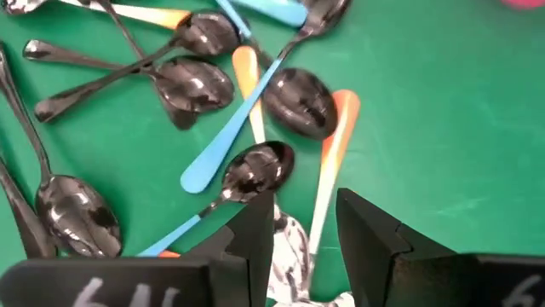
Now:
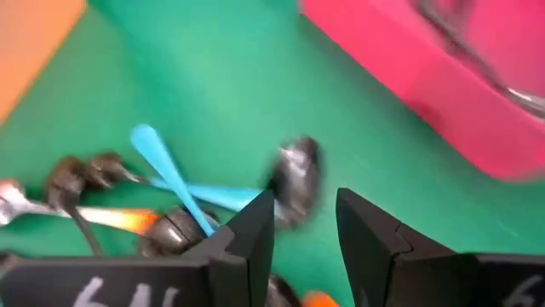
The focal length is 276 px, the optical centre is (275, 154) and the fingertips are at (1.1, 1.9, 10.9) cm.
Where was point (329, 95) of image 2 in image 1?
out of view
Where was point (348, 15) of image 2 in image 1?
out of view
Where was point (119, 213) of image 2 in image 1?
[155, 10]
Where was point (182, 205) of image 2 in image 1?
[220, 10]
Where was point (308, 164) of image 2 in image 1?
out of view
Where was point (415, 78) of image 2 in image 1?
out of view
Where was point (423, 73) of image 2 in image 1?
out of view
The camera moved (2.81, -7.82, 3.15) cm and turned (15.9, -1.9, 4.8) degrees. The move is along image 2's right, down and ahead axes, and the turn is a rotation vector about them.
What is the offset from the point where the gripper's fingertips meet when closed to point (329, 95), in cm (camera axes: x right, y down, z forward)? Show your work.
Same point in image 1: out of view, so can't triangulate
Depth by eye ≈ 23.1 cm
Right of the camera = (x − centre x) × depth / focal length = (329 − 275) × 23.1 / 276 = 4.5 cm
Down from the camera = (y − centre y) × depth / focal length = (95 − 154) × 23.1 / 276 = -4.9 cm
Offset = (right, down, depth) − fingertips = (4.5, -4.9, 23.1) − (1.1, 1.9, 10.9) = (3.4, -6.8, 12.2) cm
Is that point where the fingertips would close? no
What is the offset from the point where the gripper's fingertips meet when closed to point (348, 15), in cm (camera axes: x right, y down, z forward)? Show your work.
Same point in image 1: out of view, so can't triangulate
Depth by eye ≈ 22.0 cm
Right of the camera = (x − centre x) × depth / focal length = (348 − 275) × 22.0 / 276 = 5.8 cm
Down from the camera = (y − centre y) × depth / focal length = (15 − 154) × 22.0 / 276 = -11.1 cm
Offset = (right, down, depth) − fingertips = (5.8, -11.1, 22.0) − (1.1, 1.9, 10.9) = (4.7, -13.0, 11.1) cm
Is that point where the fingertips would close? no
